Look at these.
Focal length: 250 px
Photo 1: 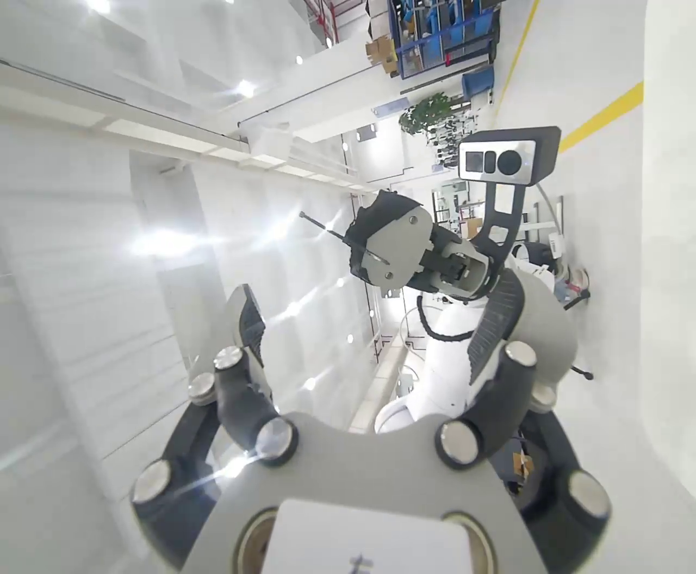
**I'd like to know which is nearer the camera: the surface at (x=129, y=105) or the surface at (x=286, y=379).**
the surface at (x=129, y=105)

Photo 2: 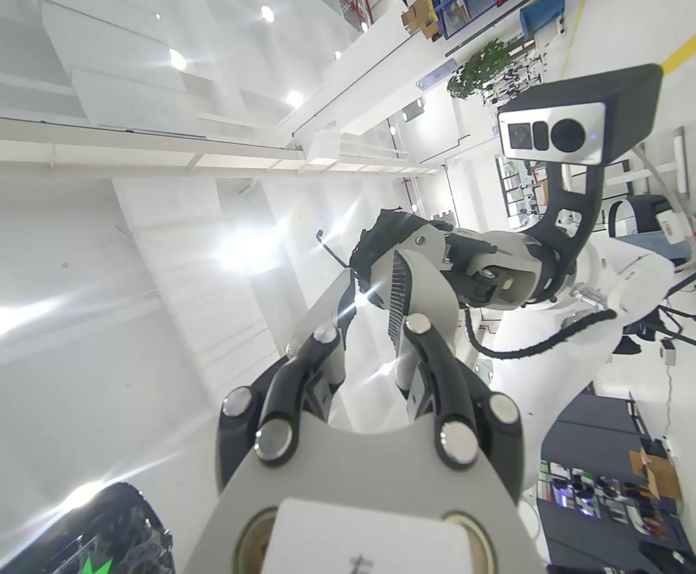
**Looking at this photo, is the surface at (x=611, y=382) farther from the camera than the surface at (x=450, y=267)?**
yes

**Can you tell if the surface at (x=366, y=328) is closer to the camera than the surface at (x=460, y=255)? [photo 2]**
no

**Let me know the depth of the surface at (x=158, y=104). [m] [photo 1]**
3.5 m

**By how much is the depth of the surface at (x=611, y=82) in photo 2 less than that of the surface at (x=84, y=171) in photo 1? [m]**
3.1 m

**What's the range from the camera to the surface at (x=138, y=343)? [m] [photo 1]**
3.5 m

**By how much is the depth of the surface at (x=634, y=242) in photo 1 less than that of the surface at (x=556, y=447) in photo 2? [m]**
2.9 m

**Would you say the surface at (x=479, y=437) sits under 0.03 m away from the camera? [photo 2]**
no

